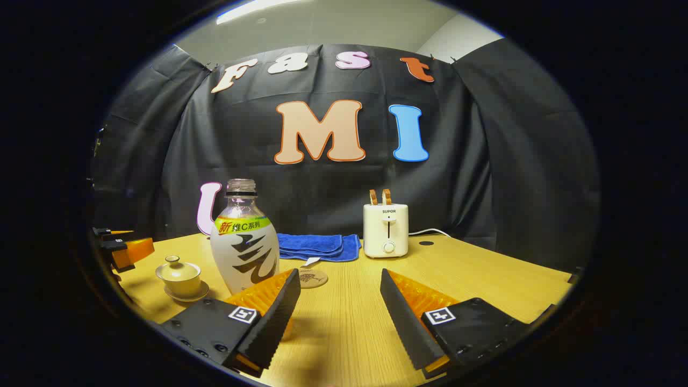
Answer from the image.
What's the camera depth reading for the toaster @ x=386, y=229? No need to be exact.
I'd estimate 0.41 metres.
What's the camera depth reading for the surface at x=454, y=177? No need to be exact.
I'd estimate 0.60 metres.
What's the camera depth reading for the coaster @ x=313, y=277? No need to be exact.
I'd estimate 0.32 metres.
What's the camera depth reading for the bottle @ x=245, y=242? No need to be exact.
I'd estimate 0.12 metres.
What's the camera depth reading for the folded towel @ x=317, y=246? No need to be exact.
I'd estimate 0.49 metres.
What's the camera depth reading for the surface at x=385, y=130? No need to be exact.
I'd estimate 0.61 metres.
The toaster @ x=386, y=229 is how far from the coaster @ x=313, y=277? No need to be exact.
About 0.22 metres apart.
